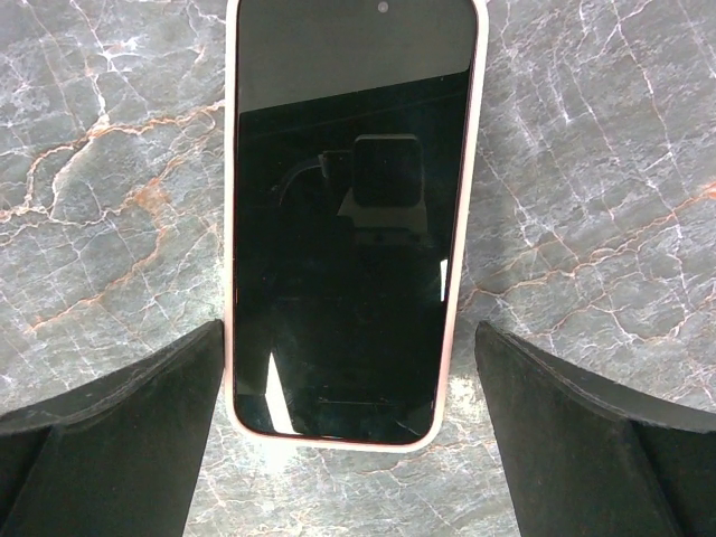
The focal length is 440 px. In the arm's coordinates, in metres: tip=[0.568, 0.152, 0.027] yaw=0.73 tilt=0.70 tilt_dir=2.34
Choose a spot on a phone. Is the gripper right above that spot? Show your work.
Phone: at (354, 95)
Going straight down, the gripper lands at: (350, 330)
Error right in the picture ≈ 0.001 m
Error up in the picture ≈ 0.075 m
Picture right, in the arm's axes = (cos(yaw), sin(yaw)) = (cos(0.73), sin(0.73)) = (0.745, 0.667)
Picture up, in the arm's axes = (-sin(yaw), cos(yaw)) = (-0.667, 0.745)
Move = error right × picture right + error up × picture up = 0.001 × (0.745, 0.667) + 0.075 × (-0.667, 0.745) = (-0.049, 0.057) m
Target = tip + move = (0.568, 0.152) + (-0.049, 0.057) = (0.519, 0.209) m
Distance to move = √((-0.049)² + 0.057²) = 0.075 m
Lined up (within 0.02 m)? 0.075 ≥ 0.02, so no
